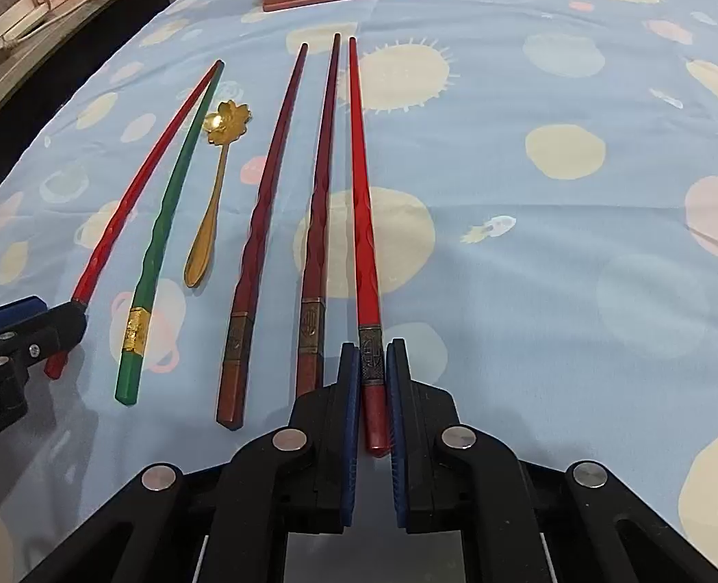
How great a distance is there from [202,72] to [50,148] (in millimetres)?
157

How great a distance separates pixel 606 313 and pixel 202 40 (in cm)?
36.8

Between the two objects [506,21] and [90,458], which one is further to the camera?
[506,21]

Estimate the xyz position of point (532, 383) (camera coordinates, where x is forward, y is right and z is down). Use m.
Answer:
(0.116, 0.050, 0.028)

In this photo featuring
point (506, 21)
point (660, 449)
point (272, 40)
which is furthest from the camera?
point (272, 40)

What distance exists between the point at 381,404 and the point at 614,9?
0.993ft

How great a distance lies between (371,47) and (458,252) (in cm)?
16.1

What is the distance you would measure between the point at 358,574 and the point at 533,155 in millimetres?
164

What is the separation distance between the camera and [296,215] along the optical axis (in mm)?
170

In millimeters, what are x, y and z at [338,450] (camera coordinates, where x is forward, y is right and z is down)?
(77, -4, 30)

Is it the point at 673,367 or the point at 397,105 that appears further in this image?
the point at 397,105

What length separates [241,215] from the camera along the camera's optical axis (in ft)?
0.584

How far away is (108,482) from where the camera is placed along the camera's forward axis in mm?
127

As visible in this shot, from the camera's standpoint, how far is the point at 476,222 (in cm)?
14.9

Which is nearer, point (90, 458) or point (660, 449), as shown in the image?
point (660, 449)

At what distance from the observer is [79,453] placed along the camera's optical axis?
0.444 ft

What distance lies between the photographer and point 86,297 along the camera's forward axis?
176 millimetres

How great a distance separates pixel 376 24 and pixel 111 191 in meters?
0.202

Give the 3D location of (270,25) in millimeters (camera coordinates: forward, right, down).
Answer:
(288, -74, -212)

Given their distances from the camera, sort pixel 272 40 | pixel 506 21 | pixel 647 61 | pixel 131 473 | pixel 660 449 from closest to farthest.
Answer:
1. pixel 660 449
2. pixel 131 473
3. pixel 647 61
4. pixel 506 21
5. pixel 272 40

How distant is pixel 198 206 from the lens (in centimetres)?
18.8

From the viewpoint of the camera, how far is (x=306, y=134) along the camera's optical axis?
0.645ft

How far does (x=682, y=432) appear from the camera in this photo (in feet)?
0.308
